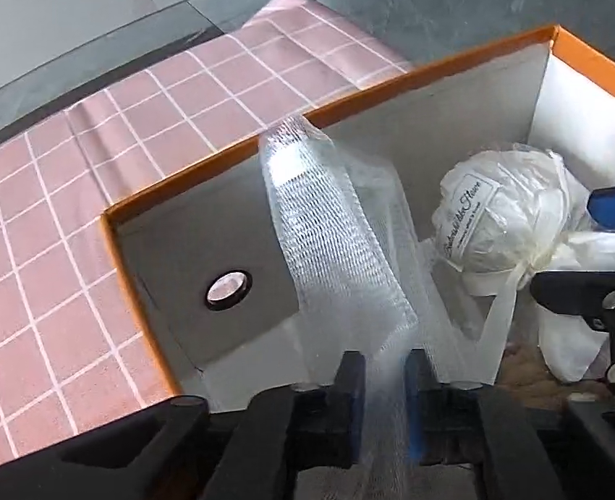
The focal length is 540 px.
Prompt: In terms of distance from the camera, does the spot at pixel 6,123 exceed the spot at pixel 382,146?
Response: yes

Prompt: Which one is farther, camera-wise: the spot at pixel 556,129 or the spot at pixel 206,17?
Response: spot at pixel 206,17

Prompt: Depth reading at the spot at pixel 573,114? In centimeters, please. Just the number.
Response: 22.7

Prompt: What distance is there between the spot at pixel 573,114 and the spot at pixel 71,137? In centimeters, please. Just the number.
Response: 32.3

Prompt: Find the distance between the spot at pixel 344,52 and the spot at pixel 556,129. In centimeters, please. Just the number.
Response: 19.7

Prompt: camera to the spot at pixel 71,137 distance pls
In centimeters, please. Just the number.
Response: 35.8

